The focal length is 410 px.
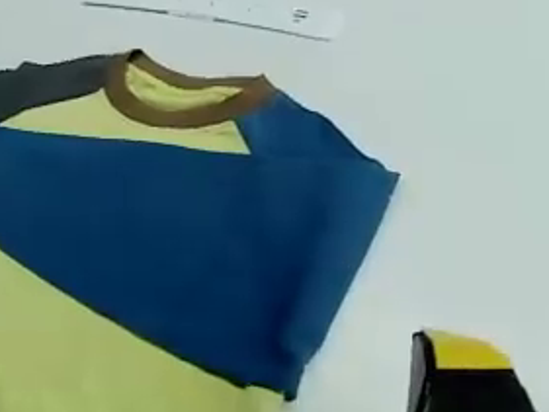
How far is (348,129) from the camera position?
28.3cm

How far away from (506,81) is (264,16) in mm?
244

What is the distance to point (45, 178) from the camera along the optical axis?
24.7 cm

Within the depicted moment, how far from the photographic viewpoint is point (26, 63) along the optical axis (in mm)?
327

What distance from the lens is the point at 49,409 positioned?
167 mm

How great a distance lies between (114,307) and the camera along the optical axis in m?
0.201

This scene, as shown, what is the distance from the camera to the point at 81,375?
0.590 ft

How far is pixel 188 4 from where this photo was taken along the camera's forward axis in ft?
1.277

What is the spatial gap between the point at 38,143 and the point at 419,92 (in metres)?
0.300

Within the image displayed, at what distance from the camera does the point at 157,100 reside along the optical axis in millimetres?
295

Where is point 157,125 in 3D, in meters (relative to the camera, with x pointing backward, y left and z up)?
(-0.279, 0.083, 0.057)

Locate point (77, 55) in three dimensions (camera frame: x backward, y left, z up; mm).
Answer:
(-339, 186, 142)

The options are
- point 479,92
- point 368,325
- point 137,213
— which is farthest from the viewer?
point 479,92

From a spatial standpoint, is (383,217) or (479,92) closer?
(383,217)

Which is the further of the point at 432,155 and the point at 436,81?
the point at 436,81

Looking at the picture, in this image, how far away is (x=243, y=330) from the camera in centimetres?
19.6

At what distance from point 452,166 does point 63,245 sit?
25.6 cm

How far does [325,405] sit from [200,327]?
2.89 inches

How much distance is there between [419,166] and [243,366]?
0.551 ft

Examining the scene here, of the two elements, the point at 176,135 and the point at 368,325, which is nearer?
the point at 368,325

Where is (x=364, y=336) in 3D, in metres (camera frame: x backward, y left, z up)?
(-0.200, -0.048, -0.067)

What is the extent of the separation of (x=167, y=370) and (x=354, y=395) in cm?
9.1

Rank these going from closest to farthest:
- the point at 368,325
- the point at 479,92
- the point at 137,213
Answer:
the point at 368,325 < the point at 137,213 < the point at 479,92
